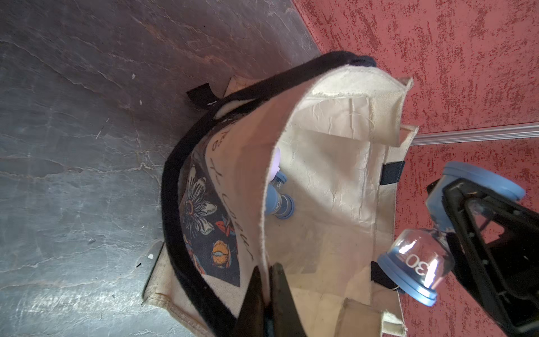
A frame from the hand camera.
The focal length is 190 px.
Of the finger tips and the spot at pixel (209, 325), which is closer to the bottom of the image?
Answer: The spot at pixel (209, 325) is closer to the bottom edge than the finger tips.
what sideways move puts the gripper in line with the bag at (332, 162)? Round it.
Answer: Roughly 0.12 m right for the bag.
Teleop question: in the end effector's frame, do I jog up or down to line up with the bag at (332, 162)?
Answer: It's down.
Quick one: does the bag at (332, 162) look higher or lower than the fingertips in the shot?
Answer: The bag at (332, 162) is higher in the shot.
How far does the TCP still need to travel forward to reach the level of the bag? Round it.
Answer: Approx. 0.26 m.
